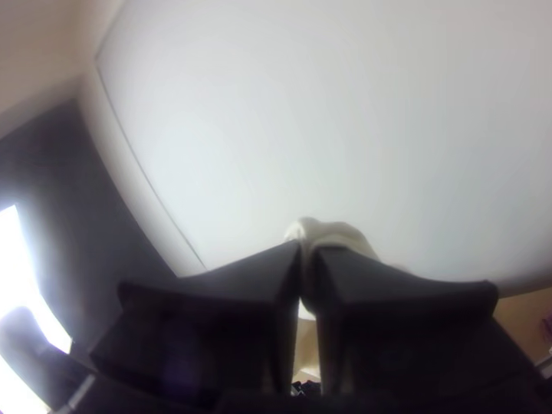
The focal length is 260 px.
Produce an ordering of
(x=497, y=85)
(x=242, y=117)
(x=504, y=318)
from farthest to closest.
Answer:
(x=242, y=117), (x=504, y=318), (x=497, y=85)

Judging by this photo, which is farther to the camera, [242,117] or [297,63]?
[242,117]

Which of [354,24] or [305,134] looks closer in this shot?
[354,24]

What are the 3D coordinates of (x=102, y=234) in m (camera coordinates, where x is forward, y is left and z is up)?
(1.437, 1.133, -0.214)

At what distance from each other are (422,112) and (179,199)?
0.986 m

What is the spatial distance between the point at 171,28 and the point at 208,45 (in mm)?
180

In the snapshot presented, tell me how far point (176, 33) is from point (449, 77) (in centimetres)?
72.6

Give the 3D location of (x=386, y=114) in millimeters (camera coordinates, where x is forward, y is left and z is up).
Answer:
(468, -219, 182)

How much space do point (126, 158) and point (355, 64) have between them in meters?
1.216

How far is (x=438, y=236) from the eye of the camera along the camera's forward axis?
560mm

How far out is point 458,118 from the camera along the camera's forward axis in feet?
1.283

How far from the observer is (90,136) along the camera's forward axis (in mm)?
1394

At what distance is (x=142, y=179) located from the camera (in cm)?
121.2

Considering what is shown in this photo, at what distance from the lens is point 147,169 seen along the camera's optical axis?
1.122 meters

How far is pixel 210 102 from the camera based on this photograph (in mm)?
694

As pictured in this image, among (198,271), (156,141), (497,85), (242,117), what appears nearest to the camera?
(497,85)

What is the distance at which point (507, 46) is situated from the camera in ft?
0.847

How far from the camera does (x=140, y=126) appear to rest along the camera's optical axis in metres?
0.972

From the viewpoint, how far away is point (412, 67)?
15.28 inches

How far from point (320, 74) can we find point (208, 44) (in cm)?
32.9

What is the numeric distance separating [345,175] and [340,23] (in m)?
0.346

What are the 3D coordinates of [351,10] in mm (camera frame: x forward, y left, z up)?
(378, -132, 368)

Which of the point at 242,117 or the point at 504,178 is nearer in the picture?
the point at 504,178
